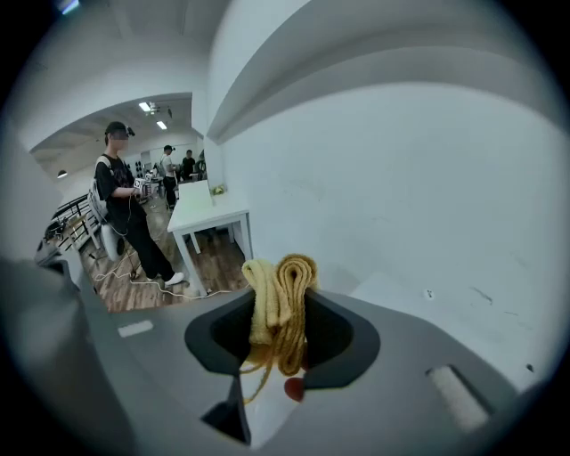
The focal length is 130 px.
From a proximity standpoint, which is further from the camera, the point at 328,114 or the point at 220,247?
the point at 220,247

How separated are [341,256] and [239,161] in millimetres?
1033

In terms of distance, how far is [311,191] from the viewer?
1.471 feet

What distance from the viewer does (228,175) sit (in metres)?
1.440

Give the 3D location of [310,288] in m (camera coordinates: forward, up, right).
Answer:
(0.097, -0.049, 0.020)

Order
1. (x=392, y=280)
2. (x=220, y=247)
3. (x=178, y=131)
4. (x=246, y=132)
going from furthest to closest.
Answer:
(x=178, y=131), (x=220, y=247), (x=246, y=132), (x=392, y=280)

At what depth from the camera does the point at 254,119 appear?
0.663m

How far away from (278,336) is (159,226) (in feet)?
12.079

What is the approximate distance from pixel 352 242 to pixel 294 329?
1.090 ft

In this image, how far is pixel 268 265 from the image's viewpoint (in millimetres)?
104

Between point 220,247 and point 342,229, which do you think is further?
point 220,247

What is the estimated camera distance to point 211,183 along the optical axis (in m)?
1.797

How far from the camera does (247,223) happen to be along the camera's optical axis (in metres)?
1.118

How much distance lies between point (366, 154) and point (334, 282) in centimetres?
41.2

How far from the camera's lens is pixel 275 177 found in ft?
2.020

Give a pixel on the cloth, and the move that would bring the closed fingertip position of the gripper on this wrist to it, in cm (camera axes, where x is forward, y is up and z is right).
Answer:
(280,303), offset (-2.0, -0.3, 0.4)

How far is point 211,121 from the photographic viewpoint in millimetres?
925

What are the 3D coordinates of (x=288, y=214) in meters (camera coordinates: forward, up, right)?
(0.597, 0.044, 0.016)
